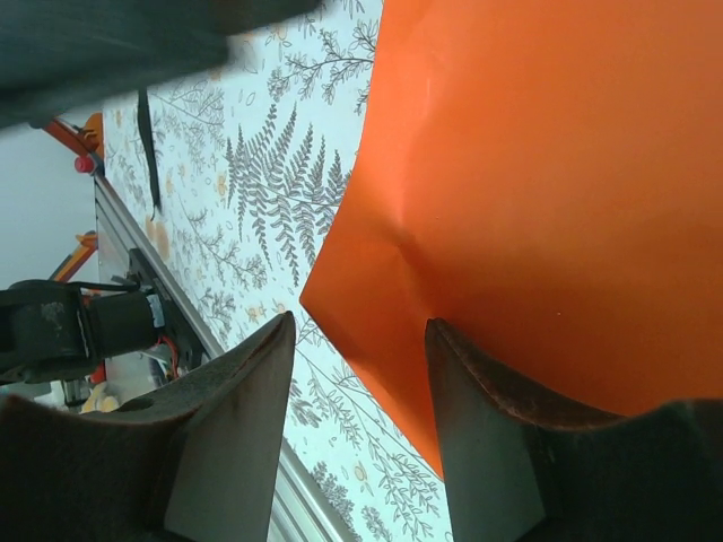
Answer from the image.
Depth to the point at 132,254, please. ~519 millimetres
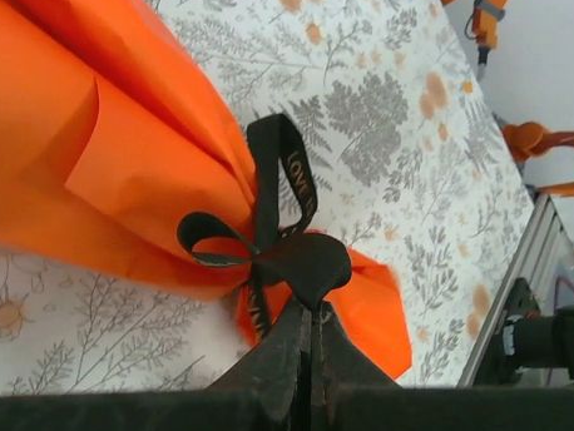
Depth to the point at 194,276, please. ~273 millimetres
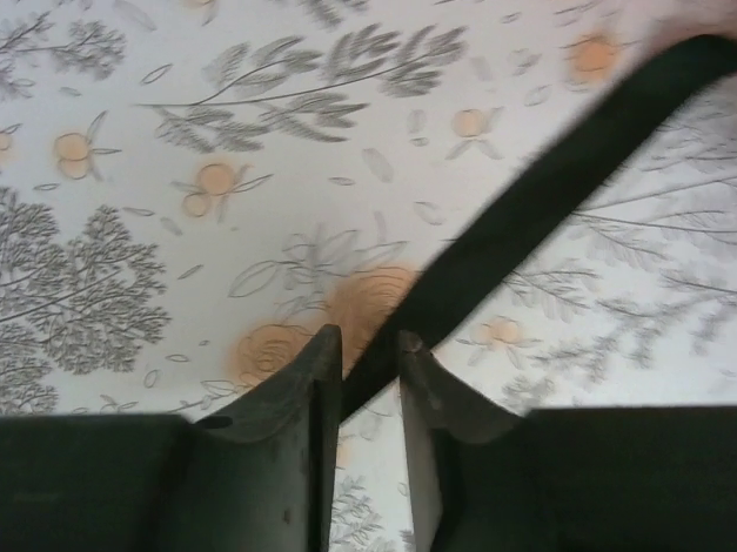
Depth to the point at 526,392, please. ~178 millimetres
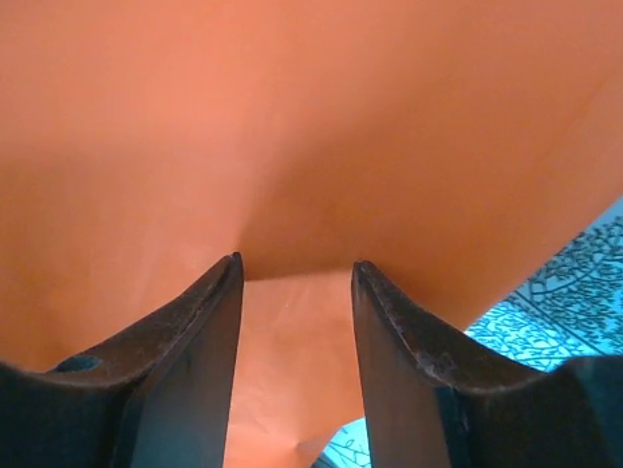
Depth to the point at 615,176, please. ~124 millimetres
